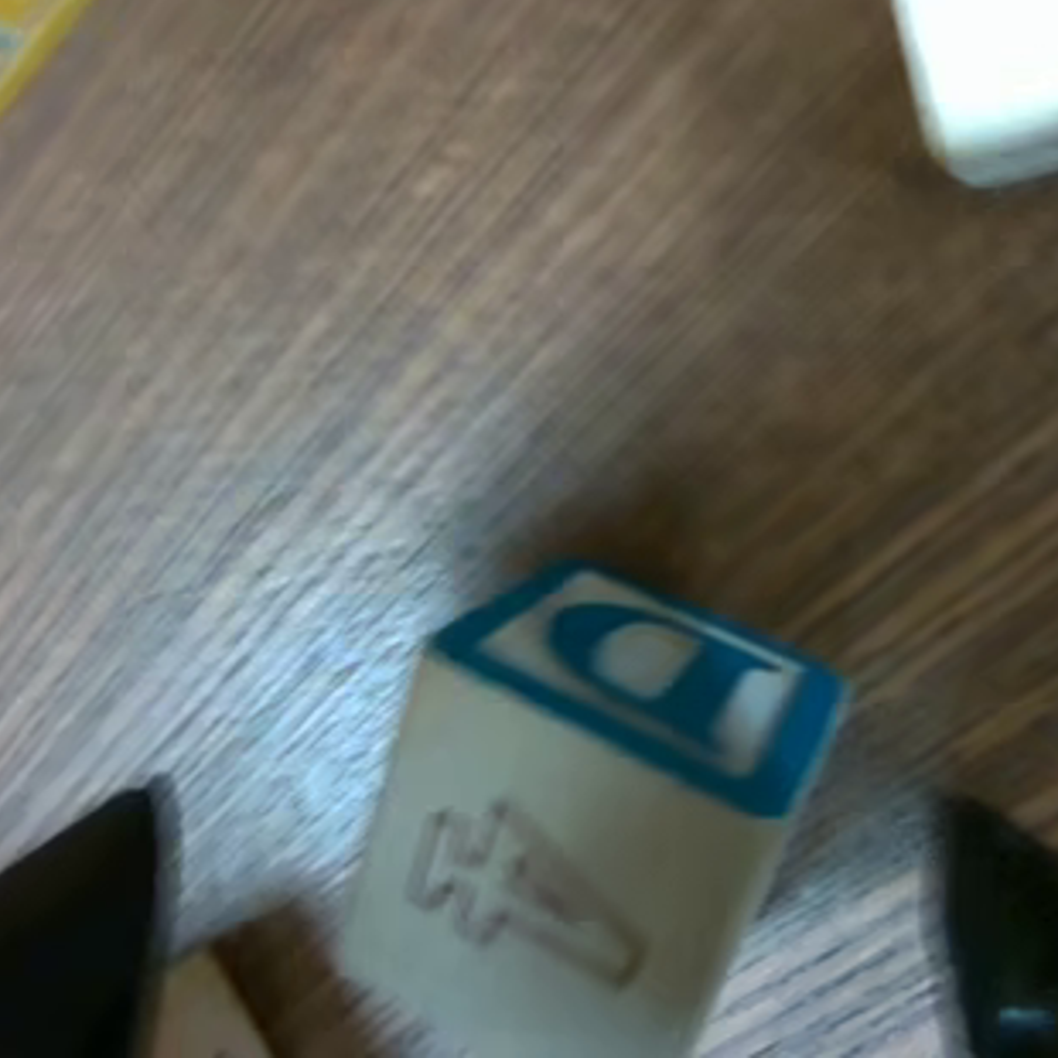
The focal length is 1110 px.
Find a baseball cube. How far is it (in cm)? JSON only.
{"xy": [612, 738], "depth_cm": 7.9}
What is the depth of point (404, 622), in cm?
12.1
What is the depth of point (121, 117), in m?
0.13
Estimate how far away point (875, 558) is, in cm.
10.0
